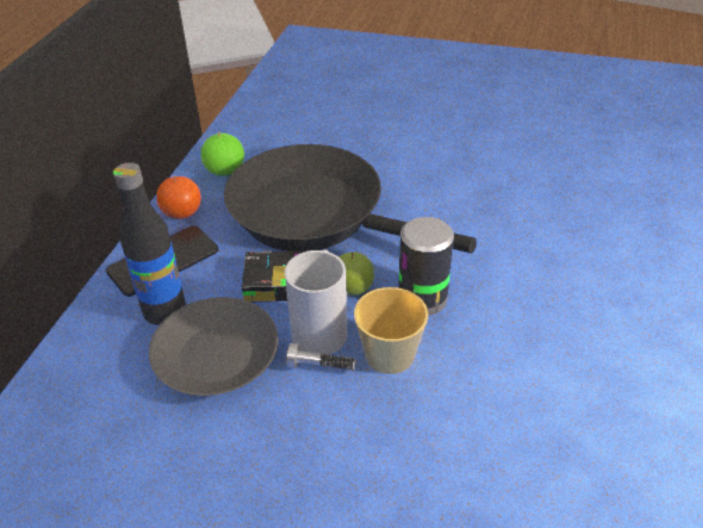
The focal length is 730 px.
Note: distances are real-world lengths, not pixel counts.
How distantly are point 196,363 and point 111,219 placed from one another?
2.501ft

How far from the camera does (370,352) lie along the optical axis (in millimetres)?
884

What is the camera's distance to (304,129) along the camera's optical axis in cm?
131.9

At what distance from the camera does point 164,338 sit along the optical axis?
933 mm

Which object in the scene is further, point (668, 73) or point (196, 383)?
point (668, 73)

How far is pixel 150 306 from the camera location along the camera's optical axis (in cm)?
94.8

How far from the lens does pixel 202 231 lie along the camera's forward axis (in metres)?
1.101

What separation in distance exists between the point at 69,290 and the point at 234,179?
53.7 cm

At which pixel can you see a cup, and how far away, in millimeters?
[391,322], 936 millimeters

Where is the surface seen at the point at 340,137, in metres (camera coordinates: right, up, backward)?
(-0.019, 0.222, -1.296)

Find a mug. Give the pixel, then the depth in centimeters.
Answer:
(317,308), 87.1 centimeters

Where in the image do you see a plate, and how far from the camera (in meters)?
(213, 346), 0.939 meters

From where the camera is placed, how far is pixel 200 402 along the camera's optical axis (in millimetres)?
879

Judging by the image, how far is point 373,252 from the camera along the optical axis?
1.072 meters

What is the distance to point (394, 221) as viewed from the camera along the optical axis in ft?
3.412

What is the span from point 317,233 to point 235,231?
0.410ft

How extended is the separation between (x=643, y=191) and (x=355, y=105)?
20.74 inches

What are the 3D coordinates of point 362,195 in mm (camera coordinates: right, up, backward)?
(16, 108, -1161)

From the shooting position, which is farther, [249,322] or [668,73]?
[668,73]

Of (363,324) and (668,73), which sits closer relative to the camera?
(363,324)

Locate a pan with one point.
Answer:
[310,198]
